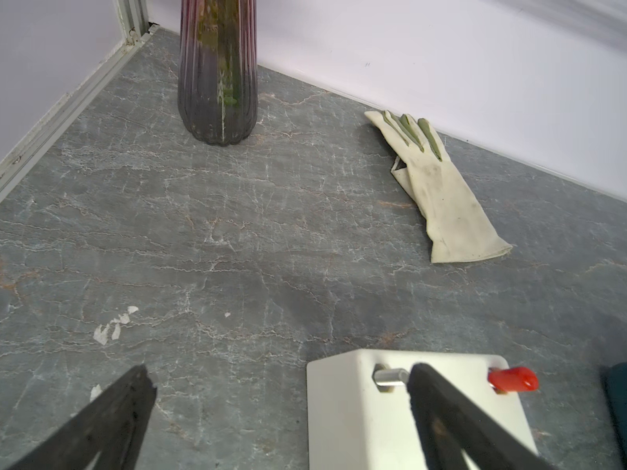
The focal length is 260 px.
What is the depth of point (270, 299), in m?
0.27
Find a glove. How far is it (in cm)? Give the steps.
Position in the image: (445, 199)
Edges: (376, 111), (476, 260)
Size in pixels = sqrt((476 - 376)^2 + (260 - 111)^2) = 179 px
Real size: about 25.0 cm
Distance = focal length * real size / size in pixels = 260 * 25.0 / 179 = 36.3 cm
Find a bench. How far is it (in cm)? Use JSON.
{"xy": [221, 252], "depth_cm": 28.7}
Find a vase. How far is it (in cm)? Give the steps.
Position in the image: (216, 82)
Edges: (178, 73), (256, 73)
Size in pixels = 256 - 178 = 78 px
Real size: about 8.8 cm
Distance = focal length * real size / size in pixels = 260 * 8.8 / 78 = 29.3 cm
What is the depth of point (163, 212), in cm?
29.5
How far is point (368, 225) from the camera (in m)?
0.34
